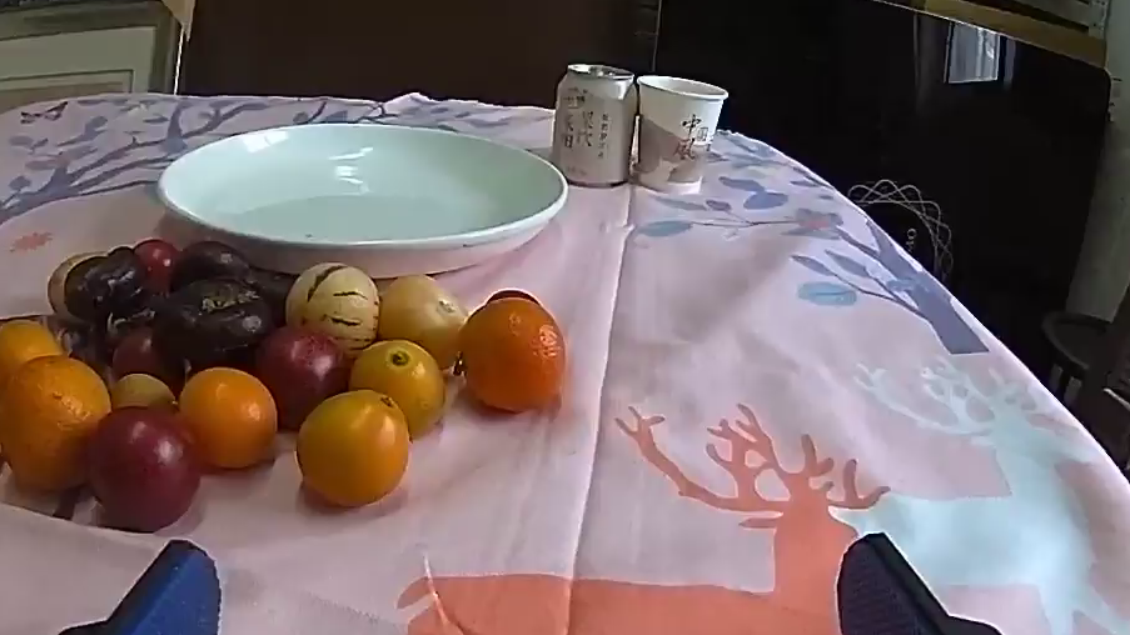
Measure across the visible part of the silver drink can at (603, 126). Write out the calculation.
Real size ~ 6.2 cm
Opposite edges: (555, 120), (633, 130)
Size in pixels = sqrt((633 - 555)**2 + (130 - 120)**2) = 79 px
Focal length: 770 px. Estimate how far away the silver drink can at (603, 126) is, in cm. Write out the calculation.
Depth = focal length * real size / size in pixels = 770 * 6.2 / 79 = 60.4 cm
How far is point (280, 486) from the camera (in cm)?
25.3
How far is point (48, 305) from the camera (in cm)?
34.7
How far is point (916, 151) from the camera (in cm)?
127.4
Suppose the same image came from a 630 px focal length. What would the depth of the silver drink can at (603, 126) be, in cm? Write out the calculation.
Depth = focal length * real size / size in pixels = 630 * 6.2 / 79 = 49.4 cm
